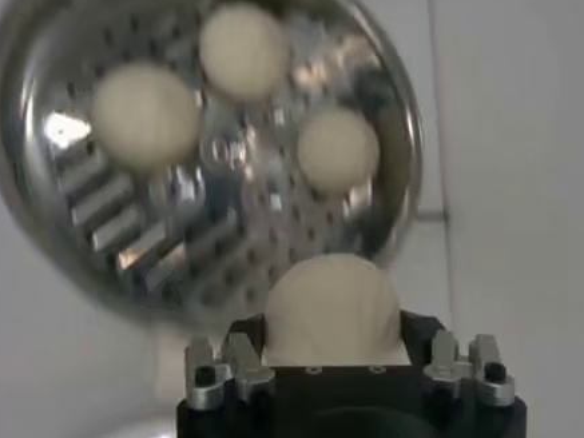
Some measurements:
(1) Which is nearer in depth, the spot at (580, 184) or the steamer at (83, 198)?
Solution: the steamer at (83, 198)
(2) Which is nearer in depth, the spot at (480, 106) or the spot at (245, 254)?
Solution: the spot at (245, 254)
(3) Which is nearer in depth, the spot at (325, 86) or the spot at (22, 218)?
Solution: the spot at (22, 218)
